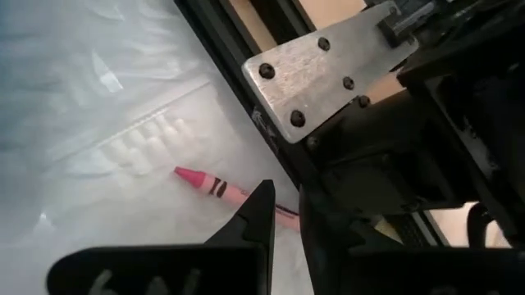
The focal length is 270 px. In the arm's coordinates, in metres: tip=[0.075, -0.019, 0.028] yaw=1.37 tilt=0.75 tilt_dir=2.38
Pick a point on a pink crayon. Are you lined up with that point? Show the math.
Pink crayon: at (208, 183)
Spot straight below the gripper: (249, 199)
Gap right in the picture ≈ -0.025 m
Gap up in the picture ≈ 0.006 m
Picture right, in the arm's axes = (cos(yaw), sin(yaw)) = (cos(1.37), sin(1.37)) = (0.199, 0.980)
Picture up, in the arm's axes = (-sin(yaw), cos(yaw)) = (-0.980, 0.199)
Move = gap right × picture right + gap up × picture up = -0.025 × (0.199, 0.980) + 0.006 × (-0.980, 0.199) = (-0.011, -0.023) m
Target = tip + move = (0.075, -0.019) + (-0.011, -0.023) = (0.064, -0.042) m
Length of the move = √((-0.011)² + (-0.023)²) = 0.025 m
Lined up (within 0.02 m)? 0.025 ≥ 0.02, so no
